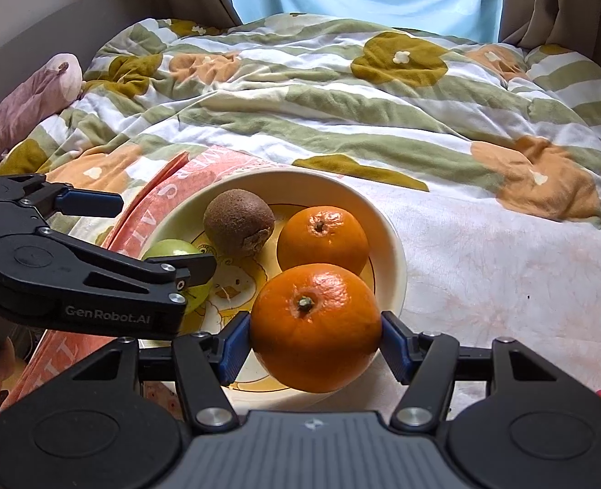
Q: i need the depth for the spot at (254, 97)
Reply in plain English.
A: The spot at (254, 97) has a depth from the camera of 771 millimetres.
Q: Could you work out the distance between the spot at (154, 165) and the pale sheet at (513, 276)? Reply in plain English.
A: In the real scene, the spot at (154, 165) and the pale sheet at (513, 276) are separated by 722 millimetres, point to point.
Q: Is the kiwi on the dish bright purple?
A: No, it is brown.
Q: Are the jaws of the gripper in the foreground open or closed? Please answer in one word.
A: Open
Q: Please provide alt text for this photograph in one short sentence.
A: Two robotic grippers are positioned by a dish of fruit in front of floral bedding.
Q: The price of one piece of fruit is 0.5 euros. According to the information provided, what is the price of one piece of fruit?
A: The price of one piece of fruit is 0.5 euros.
